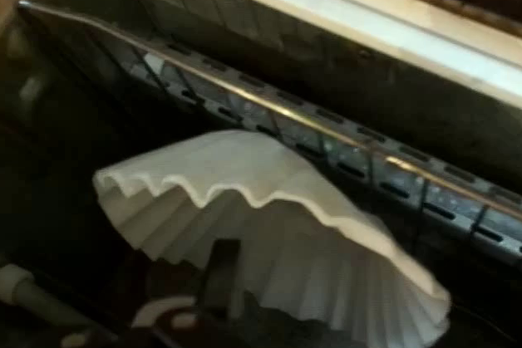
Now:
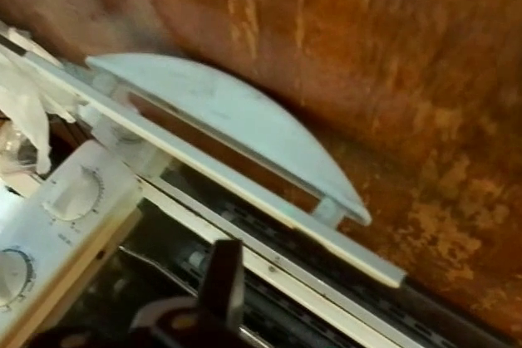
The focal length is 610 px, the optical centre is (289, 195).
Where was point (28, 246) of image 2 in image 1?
out of view
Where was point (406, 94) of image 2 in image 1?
out of view
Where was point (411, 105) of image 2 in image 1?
out of view
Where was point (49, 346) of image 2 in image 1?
on the gripper
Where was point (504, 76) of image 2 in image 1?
out of view
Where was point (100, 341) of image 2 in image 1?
on the gripper
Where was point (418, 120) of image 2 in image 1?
out of view
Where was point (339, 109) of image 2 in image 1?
out of view
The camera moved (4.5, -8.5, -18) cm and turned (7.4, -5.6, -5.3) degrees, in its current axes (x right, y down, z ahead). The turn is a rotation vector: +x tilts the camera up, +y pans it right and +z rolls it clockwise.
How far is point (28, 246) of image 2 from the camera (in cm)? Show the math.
In image 1: out of view, so can't triangulate
Estimated depth: about 42.0 cm
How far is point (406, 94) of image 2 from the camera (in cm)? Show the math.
In image 1: out of view, so can't triangulate
Estimated depth: about 16.9 cm
